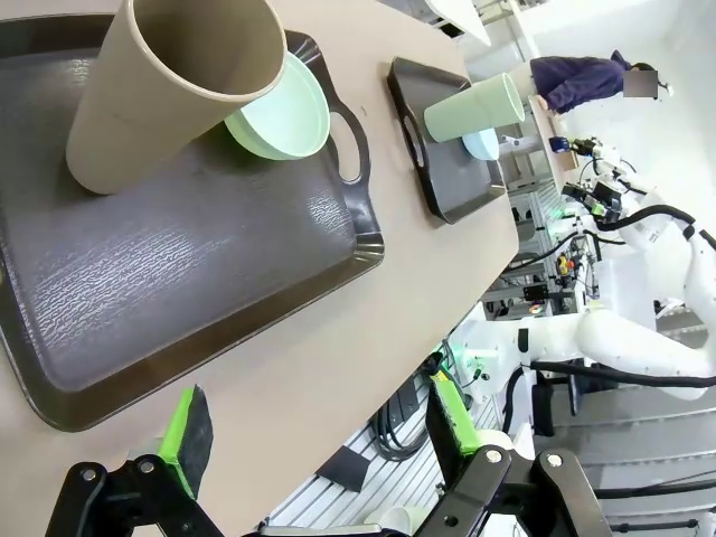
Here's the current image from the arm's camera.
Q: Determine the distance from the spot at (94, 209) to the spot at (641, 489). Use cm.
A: 76.4 cm.
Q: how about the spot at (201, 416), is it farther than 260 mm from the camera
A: No.
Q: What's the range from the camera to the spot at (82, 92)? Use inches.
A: 9.4 in.
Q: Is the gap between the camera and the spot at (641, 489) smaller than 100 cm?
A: Yes.
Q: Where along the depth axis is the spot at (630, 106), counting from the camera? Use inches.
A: 134.9 in.
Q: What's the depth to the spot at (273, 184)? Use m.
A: 0.380 m.
